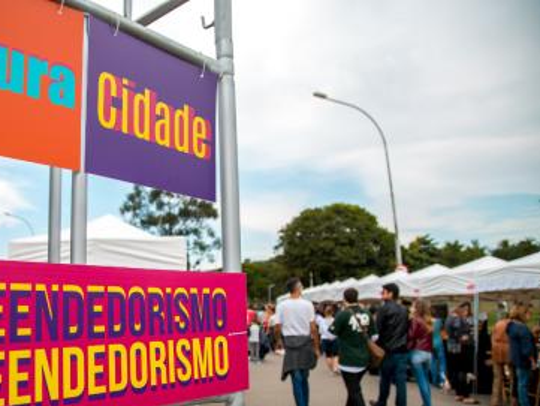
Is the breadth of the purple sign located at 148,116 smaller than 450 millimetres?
No
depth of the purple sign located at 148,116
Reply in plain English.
Seen from the camera, the purple sign located at 148,116 lies at a depth of 122.6 inches.
